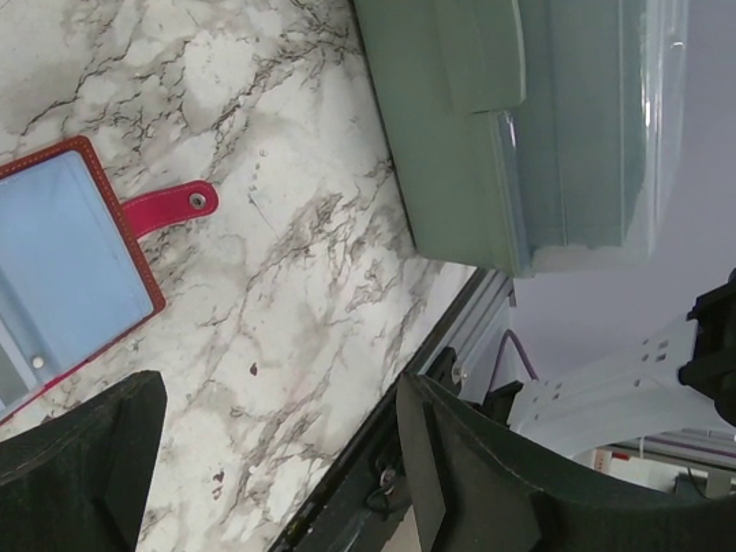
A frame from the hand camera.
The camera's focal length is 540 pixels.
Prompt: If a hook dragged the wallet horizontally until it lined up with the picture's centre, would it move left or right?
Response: right

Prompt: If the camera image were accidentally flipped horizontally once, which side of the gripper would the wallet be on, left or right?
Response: right

